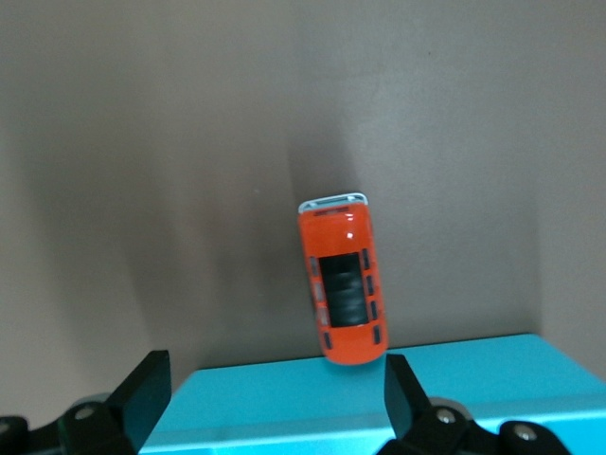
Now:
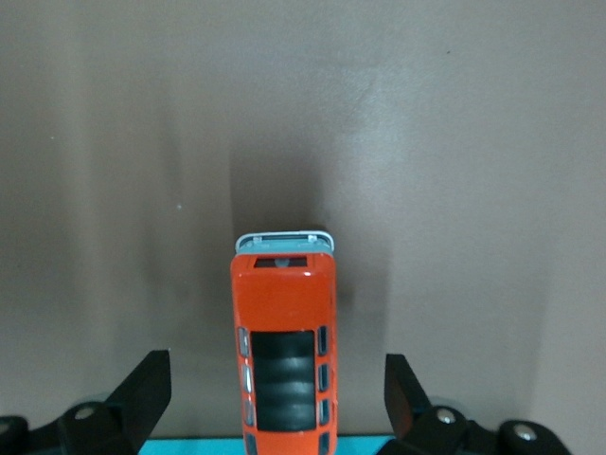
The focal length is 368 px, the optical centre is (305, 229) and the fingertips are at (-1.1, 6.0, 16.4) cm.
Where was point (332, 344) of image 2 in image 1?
[373, 263]
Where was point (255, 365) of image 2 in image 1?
[323, 280]
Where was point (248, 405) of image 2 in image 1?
[322, 310]
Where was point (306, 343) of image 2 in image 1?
[354, 261]
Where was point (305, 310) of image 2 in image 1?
[351, 239]
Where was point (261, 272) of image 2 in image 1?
[318, 218]
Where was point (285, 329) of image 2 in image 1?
[339, 253]
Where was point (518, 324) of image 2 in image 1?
[518, 246]
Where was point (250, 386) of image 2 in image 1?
[322, 296]
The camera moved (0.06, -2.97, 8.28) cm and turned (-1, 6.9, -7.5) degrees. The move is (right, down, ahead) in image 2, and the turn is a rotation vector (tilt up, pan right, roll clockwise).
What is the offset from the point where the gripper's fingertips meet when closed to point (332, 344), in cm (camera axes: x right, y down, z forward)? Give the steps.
Same point in image 1: (373, 263)
Lens distortion: small
With the camera's turn undone = (373, 263) rotated by (1, -6.9, 7.5) degrees = (324, 262)
Shift in y = 262 − 344 = -82 px
Pixels from centre = 262 − 229 = 33 px
Depth = (focal length × move down − pixels from centre × move ahead) ÷ shift = (368 × (-2.97) − 33 × 8.28) ÷ (-82) = (-1092.96 − 273.24) ÷ (-82) = -1366.2 ÷ (-82) = 16.7 cm
Right of the camera = (x − centre x) × depth ÷ focal length = (332 − 305) × 16.7 ÷ 368 = 1.2 cm
Down from the camera = (y − centre y) × depth ÷ focal length = (344 − 229) × 16.7 ÷ 368 = 5.2 cm
From the fingertips = (right, down, depth) − fingertips = (1.2, 5.2, 16.7) − (-1.1, 6.0, 16.4) = (2.3, -0.8, 0.3) cm
Between the fingers? maybe
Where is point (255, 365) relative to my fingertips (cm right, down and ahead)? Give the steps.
Same point in image 1: (323, 280)
Lens distortion: small
With the camera's turn undone = (323, 280) rotated by (1, -6.9, 7.5) degrees = (272, 273)
Shift in y = 273 − 365 = -92 px
Pixels from centre = 273 − 229 = 44 px
Depth = (focal length × move down − pixels from centre × move ahead) ÷ shift = (368 × (-2.97) − 44 × 8.28) ÷ (-92) = (-1092.96 − 364.32) ÷ (-92) = -1457.28 ÷ (-92) = 15.8 cm
Right of the camera = (x − centre x) × depth ÷ focal length = (255 − 305) × 15.8 ÷ 368 = -2.1 cm
Down from the camera = (y − centre y) × depth ÷ focal length = (365 − 229) × 15.8 ÷ 368 = 5.8 cm
From the fingertips = (right, down, depth) − fingertips = (-2.1, 5.8, 15.8) − (-1.1, 6.0, 16.4) = (-1.0, -0.2, -0.6) cm
Between the fingers? yes
